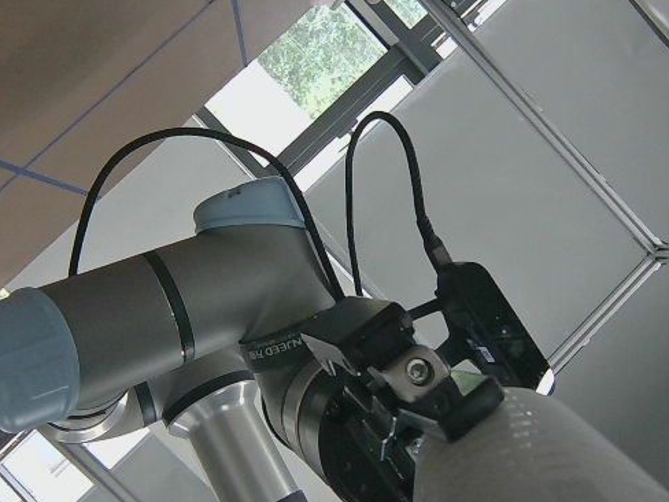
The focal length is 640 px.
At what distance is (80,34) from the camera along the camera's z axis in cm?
73.1

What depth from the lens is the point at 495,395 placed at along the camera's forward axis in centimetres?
20.6

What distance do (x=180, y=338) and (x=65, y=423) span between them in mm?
191

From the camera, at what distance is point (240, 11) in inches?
41.32

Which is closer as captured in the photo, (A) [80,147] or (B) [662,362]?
(A) [80,147]

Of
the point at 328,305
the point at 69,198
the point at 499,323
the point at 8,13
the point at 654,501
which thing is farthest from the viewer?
the point at 69,198

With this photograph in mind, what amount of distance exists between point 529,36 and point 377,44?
64.5cm

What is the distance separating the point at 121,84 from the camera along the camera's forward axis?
923 mm

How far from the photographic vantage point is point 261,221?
47.0 centimetres

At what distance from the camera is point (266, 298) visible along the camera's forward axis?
17.64 inches

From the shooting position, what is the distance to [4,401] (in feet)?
1.196

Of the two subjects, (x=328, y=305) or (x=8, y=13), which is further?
(x=8, y=13)

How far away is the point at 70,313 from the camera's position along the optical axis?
39.3cm

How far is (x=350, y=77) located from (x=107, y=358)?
8.258 feet

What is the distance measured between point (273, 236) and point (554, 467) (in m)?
0.338

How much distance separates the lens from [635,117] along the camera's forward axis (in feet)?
8.766

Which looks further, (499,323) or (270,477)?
(270,477)

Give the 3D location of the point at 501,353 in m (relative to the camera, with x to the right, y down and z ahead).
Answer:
(0.090, 0.055, 0.340)

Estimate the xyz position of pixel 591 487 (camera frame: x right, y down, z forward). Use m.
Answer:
(0.056, 0.052, 0.136)

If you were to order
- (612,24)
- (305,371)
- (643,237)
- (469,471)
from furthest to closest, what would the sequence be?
(612,24), (643,237), (305,371), (469,471)

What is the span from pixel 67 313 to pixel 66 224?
0.943 meters

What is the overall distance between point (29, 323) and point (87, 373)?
44mm

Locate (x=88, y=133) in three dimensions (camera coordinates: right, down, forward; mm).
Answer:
(-369, -176, 980)
